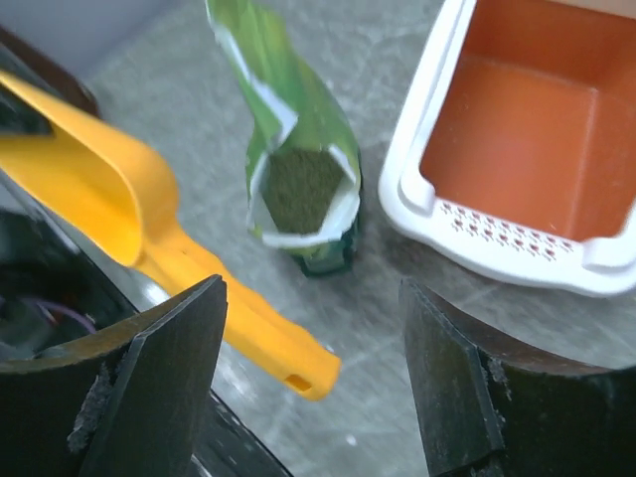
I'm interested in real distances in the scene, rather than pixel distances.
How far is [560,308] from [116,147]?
517 millimetres

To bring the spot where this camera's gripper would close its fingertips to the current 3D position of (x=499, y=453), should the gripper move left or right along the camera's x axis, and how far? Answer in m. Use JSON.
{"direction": "right", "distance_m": 0.035}

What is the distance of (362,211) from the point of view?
543 millimetres

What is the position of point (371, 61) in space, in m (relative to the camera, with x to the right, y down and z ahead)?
(0.074, -0.282, 0.626)

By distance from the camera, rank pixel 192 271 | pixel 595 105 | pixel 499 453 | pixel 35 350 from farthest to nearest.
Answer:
pixel 595 105
pixel 35 350
pixel 192 271
pixel 499 453

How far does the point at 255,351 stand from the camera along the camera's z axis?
0.608 feet

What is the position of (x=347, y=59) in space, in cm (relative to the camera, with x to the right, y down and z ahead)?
(3.5, -28.7, 63.0)

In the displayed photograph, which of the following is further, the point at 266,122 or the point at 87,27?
the point at 87,27

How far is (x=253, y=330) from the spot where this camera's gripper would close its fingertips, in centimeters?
5.0

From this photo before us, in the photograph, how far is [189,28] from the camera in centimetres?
67.1

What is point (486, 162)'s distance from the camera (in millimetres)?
549

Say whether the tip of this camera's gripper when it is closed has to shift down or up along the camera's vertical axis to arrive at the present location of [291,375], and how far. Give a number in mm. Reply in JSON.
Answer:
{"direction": "down", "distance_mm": 50}

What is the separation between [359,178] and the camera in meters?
0.321

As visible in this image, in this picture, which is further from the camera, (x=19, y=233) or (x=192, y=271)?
(x=19, y=233)

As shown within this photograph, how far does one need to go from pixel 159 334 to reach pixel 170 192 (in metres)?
0.112

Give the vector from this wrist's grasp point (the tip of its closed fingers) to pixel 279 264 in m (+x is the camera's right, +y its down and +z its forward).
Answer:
(-0.056, 0.020, 0.377)

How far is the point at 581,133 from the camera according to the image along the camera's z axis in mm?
556

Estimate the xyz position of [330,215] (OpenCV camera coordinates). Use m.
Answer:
(0.004, -0.018, 0.338)

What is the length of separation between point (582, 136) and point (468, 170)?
0.579 ft

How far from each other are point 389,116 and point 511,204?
0.712 ft

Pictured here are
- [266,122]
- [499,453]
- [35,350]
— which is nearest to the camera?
[499,453]

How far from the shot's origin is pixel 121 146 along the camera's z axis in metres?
0.173

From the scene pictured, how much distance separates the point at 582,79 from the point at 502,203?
237 millimetres

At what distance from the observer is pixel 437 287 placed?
0.504m

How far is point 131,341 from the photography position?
84mm

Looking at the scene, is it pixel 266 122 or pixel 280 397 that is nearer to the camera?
pixel 266 122

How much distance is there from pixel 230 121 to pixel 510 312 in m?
0.482
